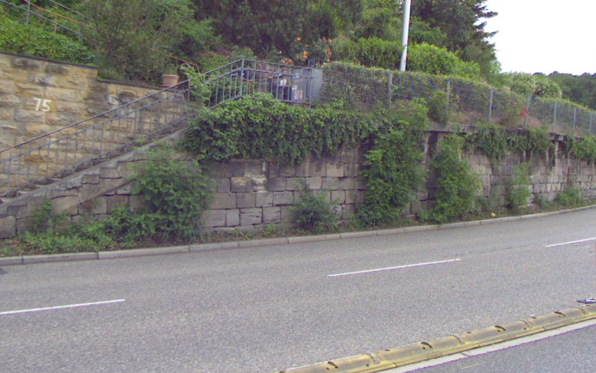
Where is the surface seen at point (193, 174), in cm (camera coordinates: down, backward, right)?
(-23, -1081, -202)

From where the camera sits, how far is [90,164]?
967 centimetres

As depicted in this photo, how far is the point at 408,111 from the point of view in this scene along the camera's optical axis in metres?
15.1

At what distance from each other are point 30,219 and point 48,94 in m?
3.17

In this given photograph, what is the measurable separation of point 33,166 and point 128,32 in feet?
11.1

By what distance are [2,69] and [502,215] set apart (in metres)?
14.1

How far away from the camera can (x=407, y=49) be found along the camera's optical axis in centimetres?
2104

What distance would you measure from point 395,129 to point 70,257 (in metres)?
7.98

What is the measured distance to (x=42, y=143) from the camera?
1114cm

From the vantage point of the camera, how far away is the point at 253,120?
11.3 meters

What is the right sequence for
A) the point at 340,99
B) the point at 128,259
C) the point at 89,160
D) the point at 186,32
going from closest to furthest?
the point at 128,259, the point at 89,160, the point at 340,99, the point at 186,32

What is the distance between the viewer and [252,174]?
1168 centimetres

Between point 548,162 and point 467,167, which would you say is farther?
point 548,162

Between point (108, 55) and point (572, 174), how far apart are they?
1841 centimetres

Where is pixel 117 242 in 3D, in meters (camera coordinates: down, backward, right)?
(0.95, -9.73, -3.14)

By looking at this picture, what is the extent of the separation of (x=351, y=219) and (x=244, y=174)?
3.04 meters

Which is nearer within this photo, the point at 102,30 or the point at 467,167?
the point at 102,30

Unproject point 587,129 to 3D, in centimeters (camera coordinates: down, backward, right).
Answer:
(-243, -2578, 1248)

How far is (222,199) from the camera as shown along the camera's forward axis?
11.3 metres

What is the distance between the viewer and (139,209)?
33.2 feet

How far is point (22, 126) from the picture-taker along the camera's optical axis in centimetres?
1089

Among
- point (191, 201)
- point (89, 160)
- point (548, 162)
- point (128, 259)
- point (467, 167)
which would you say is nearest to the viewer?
point (128, 259)

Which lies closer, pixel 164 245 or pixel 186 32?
pixel 164 245
